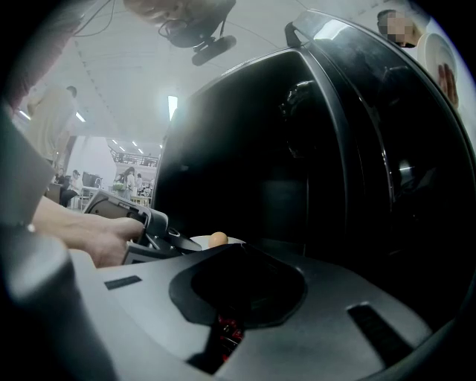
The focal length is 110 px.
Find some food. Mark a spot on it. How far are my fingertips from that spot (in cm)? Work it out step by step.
Where the fingertips would meet: at (234, 241), depth ≈ 10.7 cm
Food: at (217, 239), depth ≈ 21.9 cm
Ahead = object depth - fingertip depth = 21.9 - 10.7 = 11.2 cm
Right of the fingertips ≈ -4.2 cm
Down from the fingertips ≈ 5.1 cm
Distance = √(ahead² + right² + down²) = √(11.2² + (-4.2)² + 5.1²) = 13.0 cm
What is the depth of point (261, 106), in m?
0.20
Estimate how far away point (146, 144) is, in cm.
318.2
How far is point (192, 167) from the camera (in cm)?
29.5
